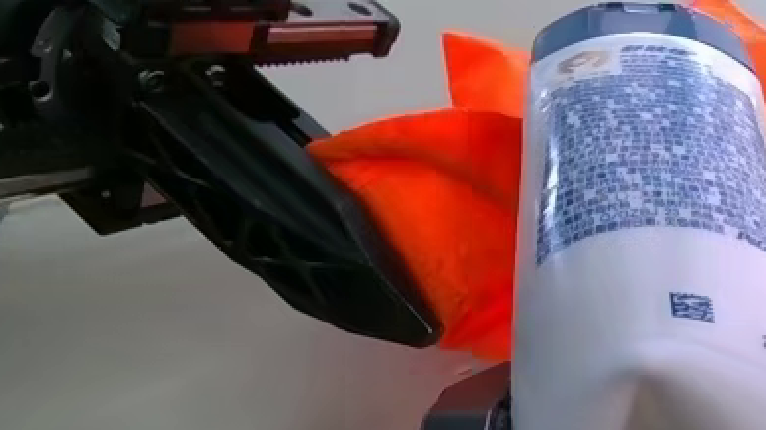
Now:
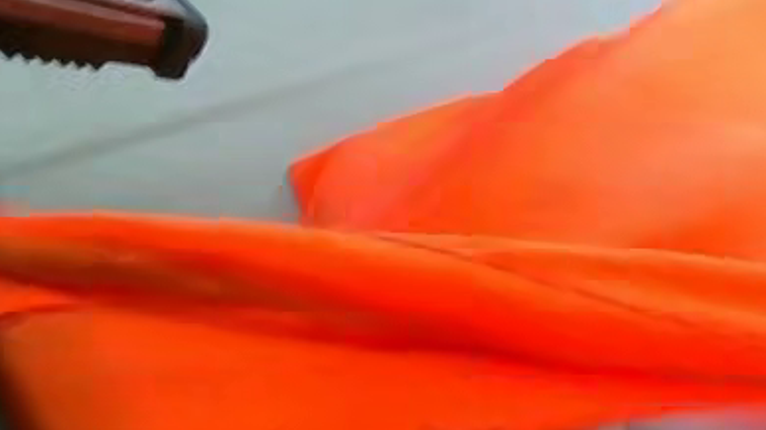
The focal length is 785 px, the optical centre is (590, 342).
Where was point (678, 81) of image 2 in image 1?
hidden
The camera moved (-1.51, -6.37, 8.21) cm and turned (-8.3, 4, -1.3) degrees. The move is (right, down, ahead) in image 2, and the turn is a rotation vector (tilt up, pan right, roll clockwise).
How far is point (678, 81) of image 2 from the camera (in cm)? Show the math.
Match in image 1: hidden, so can't triangulate
Depth by eye: about 14.3 cm
